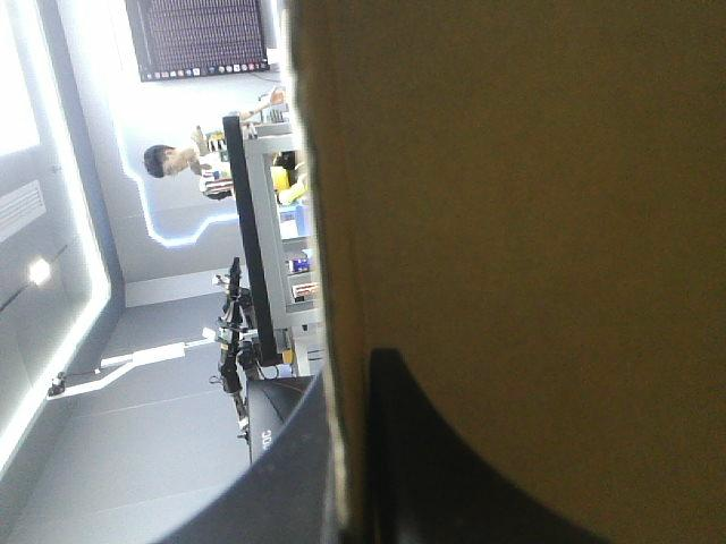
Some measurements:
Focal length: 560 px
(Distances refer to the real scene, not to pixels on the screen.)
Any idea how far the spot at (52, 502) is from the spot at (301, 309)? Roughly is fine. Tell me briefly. Just about 11 feet.
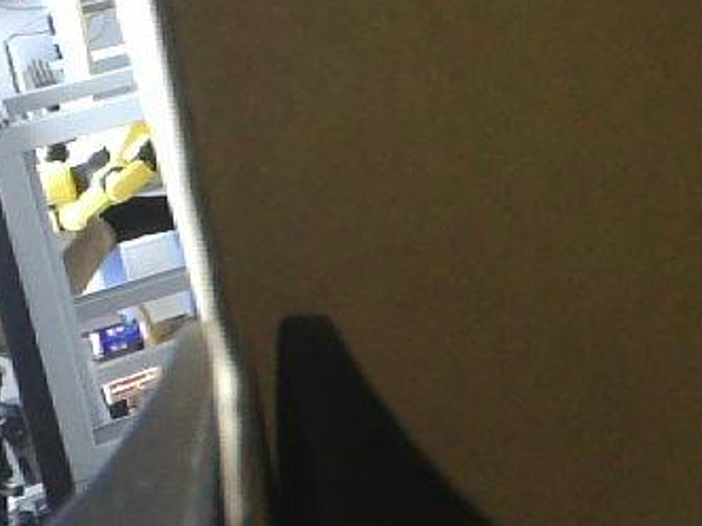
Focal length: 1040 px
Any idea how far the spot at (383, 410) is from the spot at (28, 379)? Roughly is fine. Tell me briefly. Just about 6 feet.
